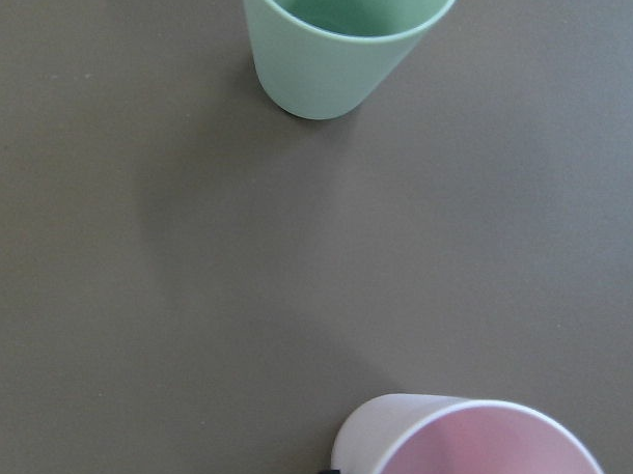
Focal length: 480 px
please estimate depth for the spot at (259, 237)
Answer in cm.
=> Roughly 21.6cm from the viewpoint.
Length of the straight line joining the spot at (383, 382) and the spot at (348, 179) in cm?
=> Roughly 9.4cm in a straight line.
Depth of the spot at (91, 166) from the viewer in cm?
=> About 20.9cm.
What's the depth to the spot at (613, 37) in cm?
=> Around 26.8cm.
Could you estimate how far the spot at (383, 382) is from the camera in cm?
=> 21.4cm from the camera.
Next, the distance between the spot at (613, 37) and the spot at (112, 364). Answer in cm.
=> Around 30.5cm, point to point.
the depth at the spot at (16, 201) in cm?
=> Looks like 20.2cm.
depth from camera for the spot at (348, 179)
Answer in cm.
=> It's 22.8cm away.
